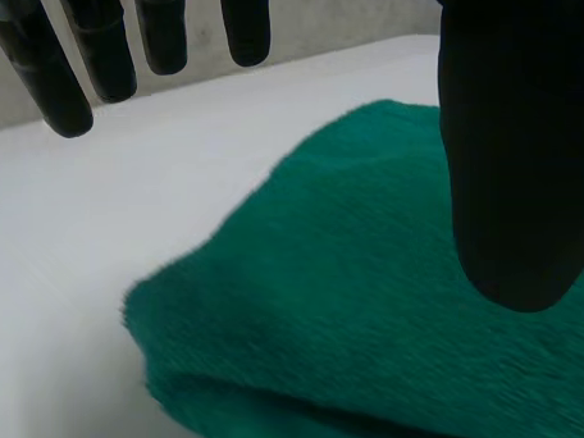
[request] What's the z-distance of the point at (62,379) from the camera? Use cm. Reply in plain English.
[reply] 26.3cm.
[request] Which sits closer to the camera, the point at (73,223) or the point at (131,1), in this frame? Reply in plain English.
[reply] The point at (73,223) is closer.
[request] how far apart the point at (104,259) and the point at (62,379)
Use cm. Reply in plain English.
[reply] approx 11.8cm
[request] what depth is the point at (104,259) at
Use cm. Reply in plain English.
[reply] Approximately 36.5cm.
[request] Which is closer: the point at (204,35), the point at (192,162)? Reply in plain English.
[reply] I'd say the point at (192,162).
